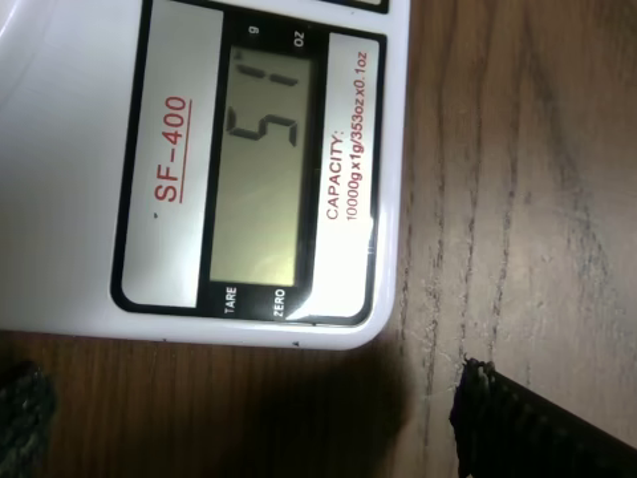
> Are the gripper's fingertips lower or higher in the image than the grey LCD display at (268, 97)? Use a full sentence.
In the image, the gripper's fingertips appear lower than the grey LCD display at (268, 97).
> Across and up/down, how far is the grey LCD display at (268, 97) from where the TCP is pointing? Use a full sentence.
Before approaching the grey LCD display at (268, 97), the arm must first move 0.003m to the right and 0.058m up.
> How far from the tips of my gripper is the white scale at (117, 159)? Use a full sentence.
From the end effector fingertips to the white scale it is 0.058m.
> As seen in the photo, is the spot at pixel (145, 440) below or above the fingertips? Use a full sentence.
In the photo, the spot at pixel (145, 440) is below the fingertips.
